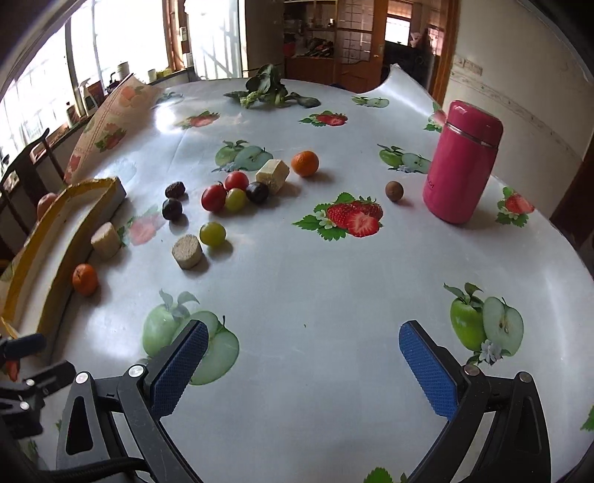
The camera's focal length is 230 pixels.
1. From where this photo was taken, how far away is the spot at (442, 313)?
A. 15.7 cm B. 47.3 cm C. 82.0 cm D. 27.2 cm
A.
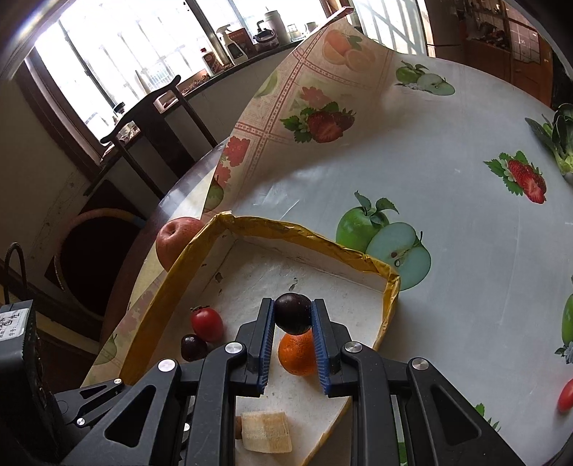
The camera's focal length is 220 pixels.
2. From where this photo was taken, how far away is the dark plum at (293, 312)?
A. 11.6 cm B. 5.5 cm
A.
